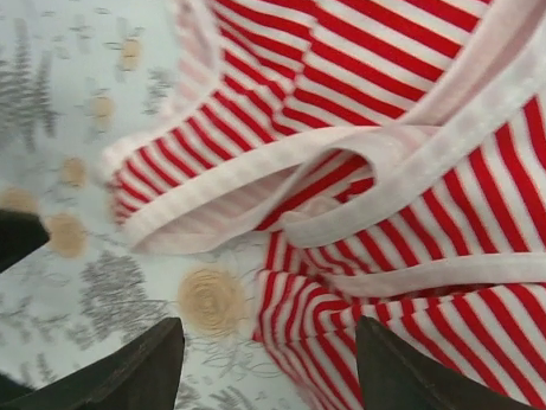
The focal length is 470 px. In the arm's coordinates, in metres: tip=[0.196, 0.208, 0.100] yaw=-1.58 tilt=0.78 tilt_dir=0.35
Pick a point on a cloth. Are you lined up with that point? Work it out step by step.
Cloth: at (476, 222)
Spot straight below the gripper: (307, 299)
Gap right in the picture ≈ 0.062 m
Gap up in the picture ≈ 0.035 m
Picture right, in the arm's axes = (cos(yaw), sin(yaw)) = (cos(-1.58), sin(-1.58)) = (-0.009, -1.000)
Picture up, in the arm's axes = (-sin(yaw), cos(yaw)) = (1.000, -0.009)
Move = gap right * picture right + gap up * picture up = 0.062 * (-0.009, -1.000) + 0.035 * (1.000, -0.009) = (0.034, -0.062) m
Goal = tip + move = (0.196, 0.208) + (0.034, -0.062) = (0.230, 0.146) m
Length of the move = sqrt(0.034^2 + (-0.062)^2) = 0.071 m
Lined up (within 0.02 m)? 0.071 >= 0.02, so no
